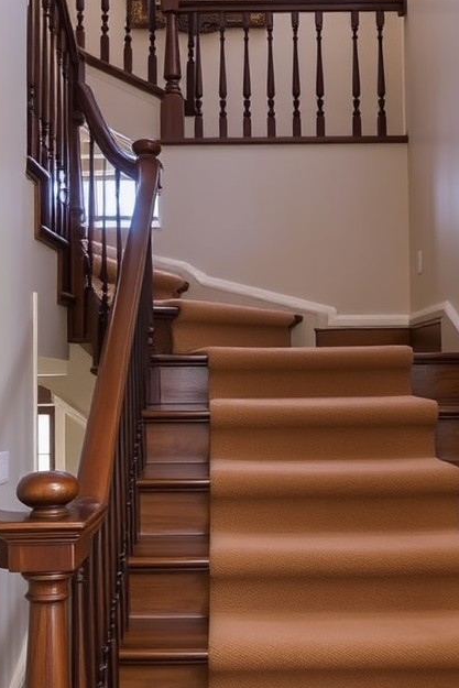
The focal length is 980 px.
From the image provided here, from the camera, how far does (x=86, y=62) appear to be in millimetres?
5418

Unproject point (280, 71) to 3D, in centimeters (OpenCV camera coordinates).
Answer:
(31, -164, 589)

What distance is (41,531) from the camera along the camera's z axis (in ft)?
6.50

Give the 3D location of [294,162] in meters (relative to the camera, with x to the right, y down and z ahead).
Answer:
(0.35, -0.97, 5.24)

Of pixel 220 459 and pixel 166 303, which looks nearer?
pixel 220 459

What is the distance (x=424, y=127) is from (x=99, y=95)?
182 centimetres

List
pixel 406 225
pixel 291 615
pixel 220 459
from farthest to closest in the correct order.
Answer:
pixel 406 225, pixel 220 459, pixel 291 615

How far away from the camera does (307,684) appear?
2532 mm

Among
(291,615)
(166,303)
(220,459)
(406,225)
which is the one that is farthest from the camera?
(406,225)

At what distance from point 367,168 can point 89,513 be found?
11.7ft

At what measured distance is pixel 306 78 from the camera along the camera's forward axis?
19.3ft

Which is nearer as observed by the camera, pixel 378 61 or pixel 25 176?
pixel 25 176

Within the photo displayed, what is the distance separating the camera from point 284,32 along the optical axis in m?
5.85

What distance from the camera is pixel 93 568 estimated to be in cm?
233

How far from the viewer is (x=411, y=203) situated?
5.13m

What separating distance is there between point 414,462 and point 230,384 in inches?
32.4

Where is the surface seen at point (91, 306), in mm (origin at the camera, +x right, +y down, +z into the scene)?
(-525, -143, 3771)

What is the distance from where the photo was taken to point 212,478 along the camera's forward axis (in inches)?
121

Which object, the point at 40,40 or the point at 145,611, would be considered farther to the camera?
the point at 40,40

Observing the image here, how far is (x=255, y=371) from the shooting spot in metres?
3.75

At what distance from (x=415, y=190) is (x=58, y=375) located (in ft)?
7.03

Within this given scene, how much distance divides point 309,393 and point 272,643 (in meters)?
1.42

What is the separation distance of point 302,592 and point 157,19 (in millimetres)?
4190
